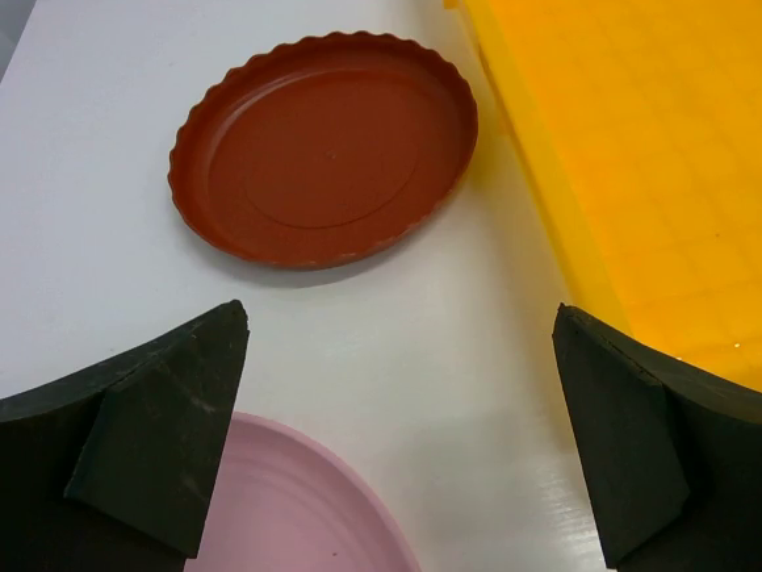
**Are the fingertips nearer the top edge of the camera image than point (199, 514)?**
yes

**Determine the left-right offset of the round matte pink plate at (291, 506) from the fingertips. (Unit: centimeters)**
4.6 cm left

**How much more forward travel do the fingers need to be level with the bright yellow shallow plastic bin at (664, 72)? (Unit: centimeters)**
around 19.7 cm

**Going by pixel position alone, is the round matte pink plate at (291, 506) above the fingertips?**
no

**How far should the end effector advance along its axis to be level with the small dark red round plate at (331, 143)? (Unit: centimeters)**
around 16.8 cm

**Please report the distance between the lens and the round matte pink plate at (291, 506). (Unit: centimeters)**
around 20.1 cm

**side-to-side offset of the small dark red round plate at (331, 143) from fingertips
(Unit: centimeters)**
4.8 cm left

